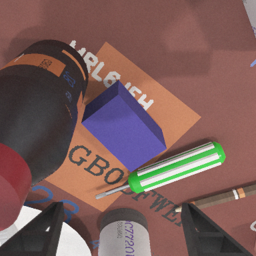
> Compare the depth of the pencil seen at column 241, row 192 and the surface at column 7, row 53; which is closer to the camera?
The surface at column 7, row 53 sits closer.
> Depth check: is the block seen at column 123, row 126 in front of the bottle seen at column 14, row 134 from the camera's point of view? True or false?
false
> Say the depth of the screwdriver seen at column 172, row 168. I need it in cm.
It's about 21.6 cm away.
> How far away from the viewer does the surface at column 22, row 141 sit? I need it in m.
Around 0.099 m.
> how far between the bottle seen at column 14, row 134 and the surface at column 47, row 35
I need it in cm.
About 10.5 cm apart.
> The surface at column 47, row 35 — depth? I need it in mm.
About 182 mm from the camera.
